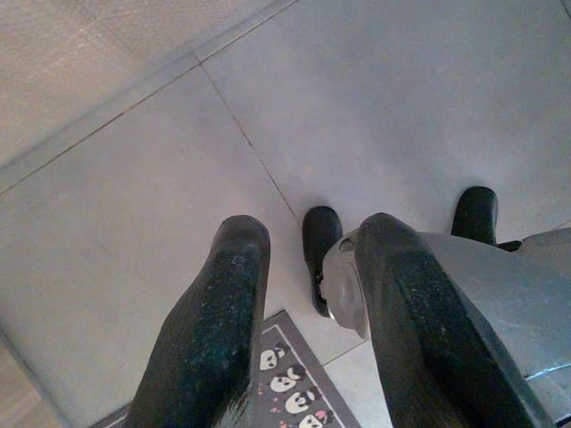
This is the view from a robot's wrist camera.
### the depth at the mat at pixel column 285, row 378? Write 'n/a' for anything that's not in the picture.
The camera is 0.664 meters from the mat at pixel column 285, row 378.

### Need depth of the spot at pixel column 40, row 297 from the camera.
The spot at pixel column 40, row 297 sits about 0.655 meters away.

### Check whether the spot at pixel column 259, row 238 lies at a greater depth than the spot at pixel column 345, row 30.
No

